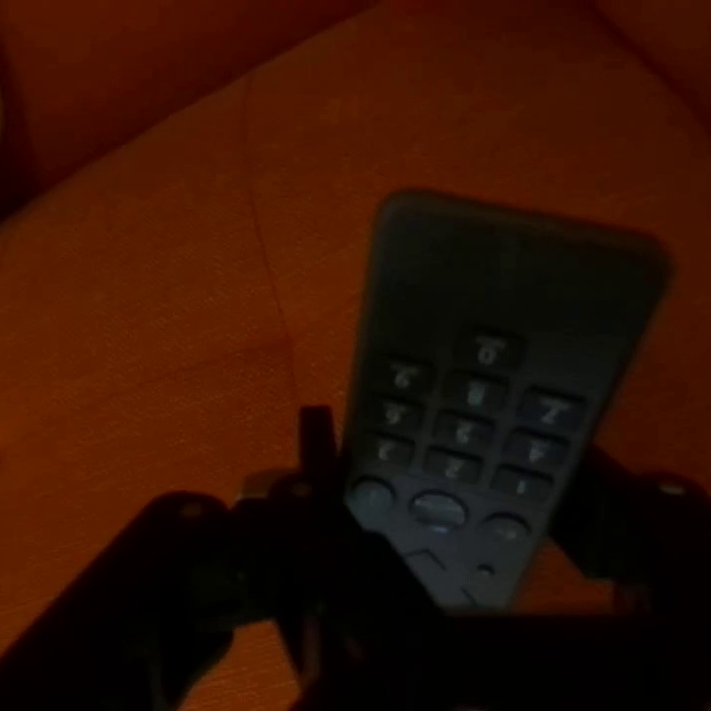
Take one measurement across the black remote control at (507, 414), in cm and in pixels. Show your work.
Physical span ≈ 4.3 cm
Edge pixels: (352, 384), (594, 431)
Span in pixels = √((594 − 352)² + (431 − 384)²) = 247 px
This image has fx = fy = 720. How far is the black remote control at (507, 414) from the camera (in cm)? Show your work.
Depth = focal length × physical span / span in pixels = 720 × 4.3 / 247 = 12.5 cm
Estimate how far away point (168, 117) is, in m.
0.539
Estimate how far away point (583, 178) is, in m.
0.323
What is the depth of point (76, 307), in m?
0.412
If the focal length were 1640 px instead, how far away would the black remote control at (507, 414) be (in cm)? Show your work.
Depth = focal length × physical span / span in pixels = 1640 × 4.3 / 247 = 28.6 cm
